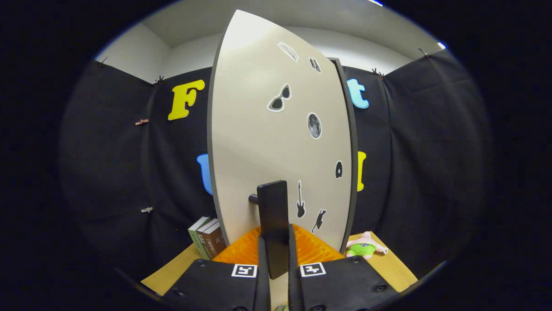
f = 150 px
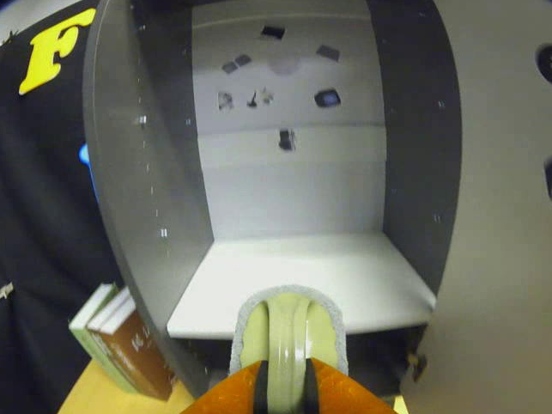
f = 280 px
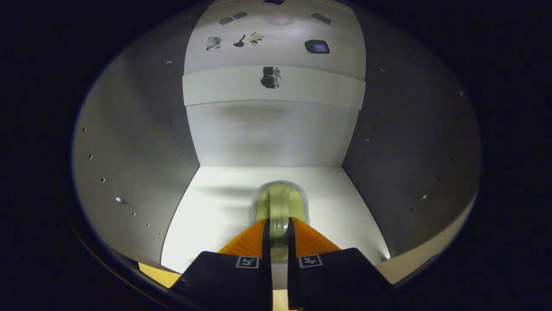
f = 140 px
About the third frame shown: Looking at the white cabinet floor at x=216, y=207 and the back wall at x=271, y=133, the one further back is the back wall.
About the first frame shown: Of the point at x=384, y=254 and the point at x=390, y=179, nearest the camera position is the point at x=384, y=254.
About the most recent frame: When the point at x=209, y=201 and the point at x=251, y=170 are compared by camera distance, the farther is the point at x=251, y=170.
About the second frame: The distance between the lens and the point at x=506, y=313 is 6.3 inches.
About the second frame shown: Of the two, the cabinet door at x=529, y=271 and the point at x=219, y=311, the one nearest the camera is the cabinet door at x=529, y=271.
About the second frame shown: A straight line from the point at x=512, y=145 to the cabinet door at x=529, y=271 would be 4.5 inches long.
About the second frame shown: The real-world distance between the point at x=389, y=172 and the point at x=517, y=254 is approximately 13.8 inches.
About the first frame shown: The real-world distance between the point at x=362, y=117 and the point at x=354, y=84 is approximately 11.2 inches.
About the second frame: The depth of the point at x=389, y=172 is 19.2 inches.
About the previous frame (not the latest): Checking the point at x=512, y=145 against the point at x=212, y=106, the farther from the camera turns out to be the point at x=212, y=106.
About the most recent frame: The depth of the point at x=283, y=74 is 7.6 inches.
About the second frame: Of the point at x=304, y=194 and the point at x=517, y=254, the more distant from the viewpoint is the point at x=304, y=194.
